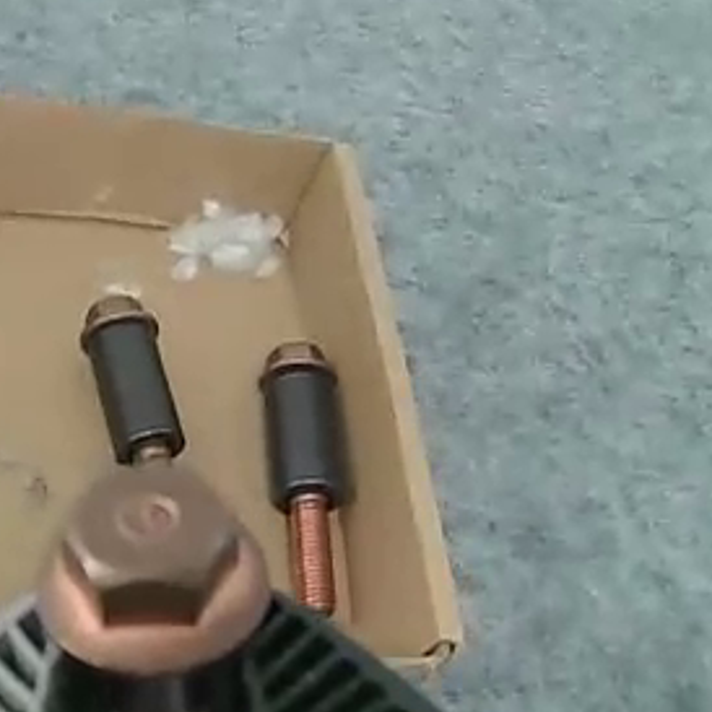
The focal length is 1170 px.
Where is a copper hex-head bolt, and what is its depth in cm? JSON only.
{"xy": [310, 474], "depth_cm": 28.9}
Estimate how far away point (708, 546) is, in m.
0.327
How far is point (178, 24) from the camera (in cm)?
40.6
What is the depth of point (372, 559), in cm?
28.1
